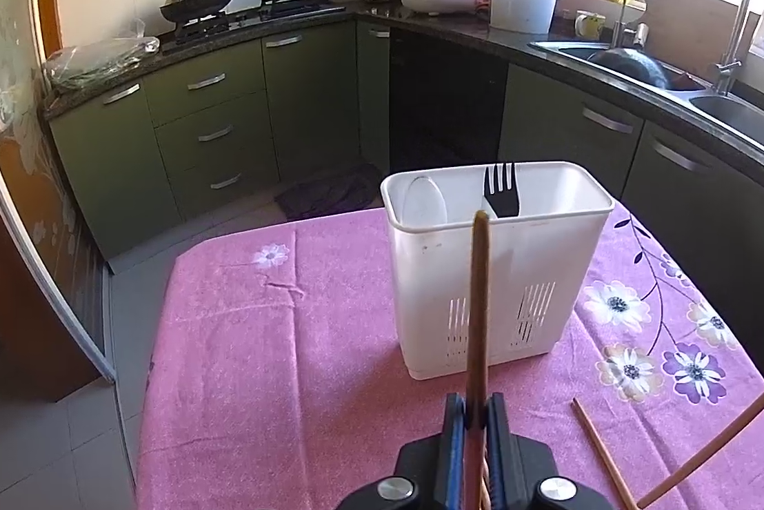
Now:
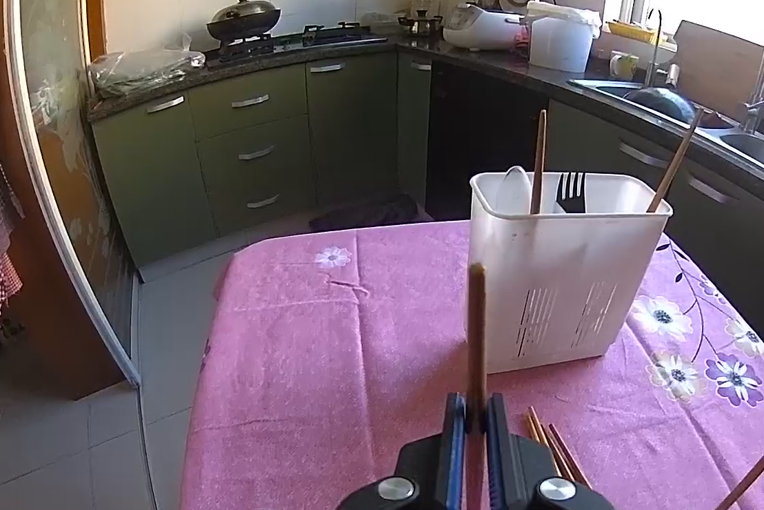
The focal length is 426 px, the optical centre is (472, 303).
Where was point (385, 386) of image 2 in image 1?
[318, 397]
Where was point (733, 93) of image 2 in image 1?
[704, 53]
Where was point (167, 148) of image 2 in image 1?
[126, 137]
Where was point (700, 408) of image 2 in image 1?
[654, 409]
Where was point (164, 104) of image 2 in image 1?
[120, 94]
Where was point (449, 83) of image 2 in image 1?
[408, 50]
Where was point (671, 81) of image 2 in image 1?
[639, 40]
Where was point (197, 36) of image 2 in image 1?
[151, 21]
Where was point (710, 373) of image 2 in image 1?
[668, 367]
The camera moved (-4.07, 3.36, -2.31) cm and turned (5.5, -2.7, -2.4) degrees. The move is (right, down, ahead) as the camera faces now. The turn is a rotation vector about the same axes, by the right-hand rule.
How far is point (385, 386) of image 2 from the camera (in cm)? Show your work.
In image 1: (318, 397)
Lens distortion: too large to triangulate
Depth by eye ≈ 34.0 cm
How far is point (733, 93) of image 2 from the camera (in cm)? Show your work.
In image 1: (704, 53)
Lens distortion: too large to triangulate
Depth by eye ≈ 100.1 cm
